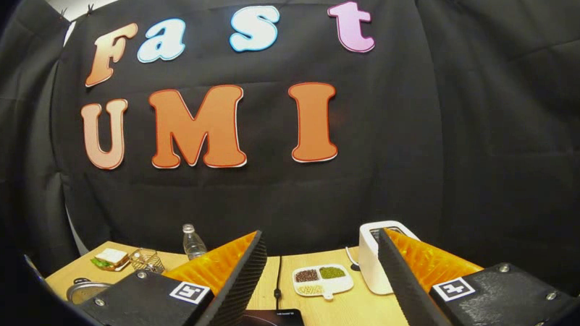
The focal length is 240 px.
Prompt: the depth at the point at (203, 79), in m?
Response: Around 0.761 m

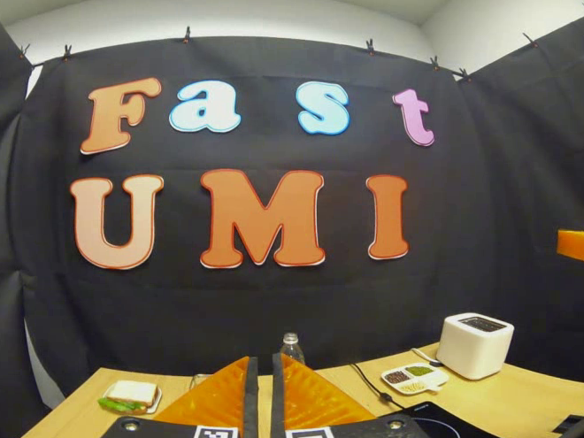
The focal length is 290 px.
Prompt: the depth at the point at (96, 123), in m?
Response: Around 0.684 m

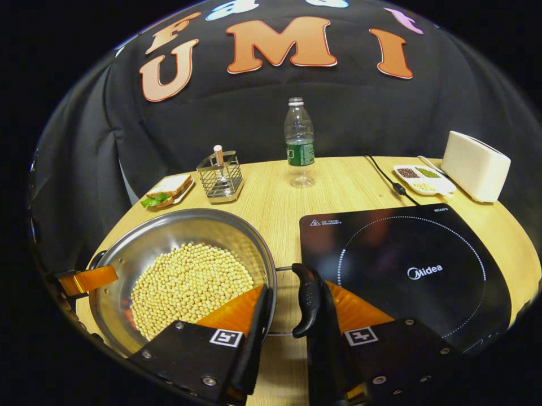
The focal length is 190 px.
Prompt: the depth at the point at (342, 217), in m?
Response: Around 0.234 m

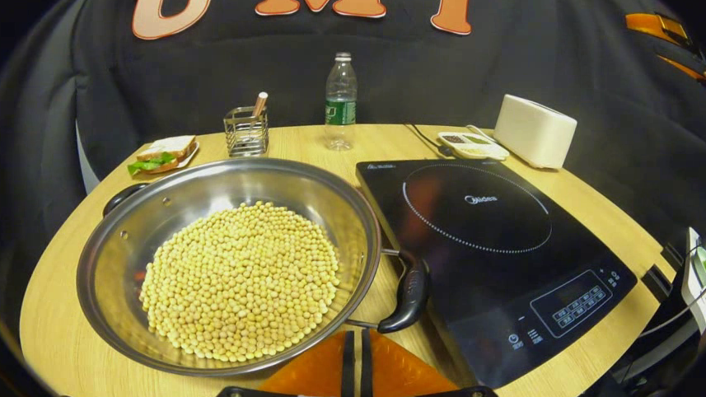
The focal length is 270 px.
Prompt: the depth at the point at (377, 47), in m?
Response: Around 0.636 m

